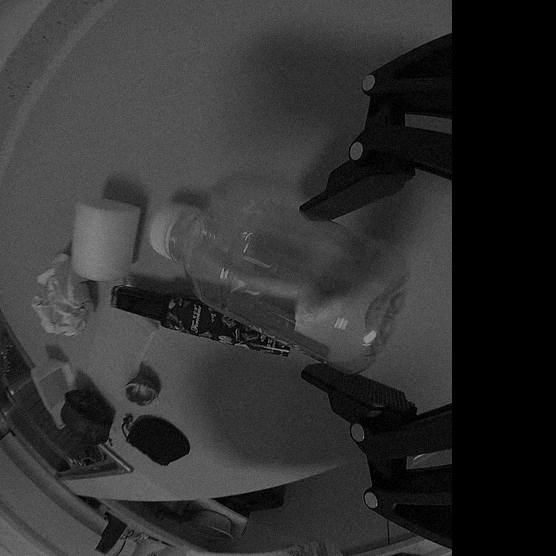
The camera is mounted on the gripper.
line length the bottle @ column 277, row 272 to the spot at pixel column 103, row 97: 20 centimetres
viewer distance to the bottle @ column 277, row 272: 9 centimetres
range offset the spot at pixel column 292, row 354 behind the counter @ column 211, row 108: 3 centimetres
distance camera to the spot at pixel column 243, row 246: 10 centimetres
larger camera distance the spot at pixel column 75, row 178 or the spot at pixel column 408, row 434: The spot at pixel column 75, row 178
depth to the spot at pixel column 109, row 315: 20 centimetres
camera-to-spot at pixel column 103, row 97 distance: 15 centimetres
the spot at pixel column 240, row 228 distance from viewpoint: 10 centimetres
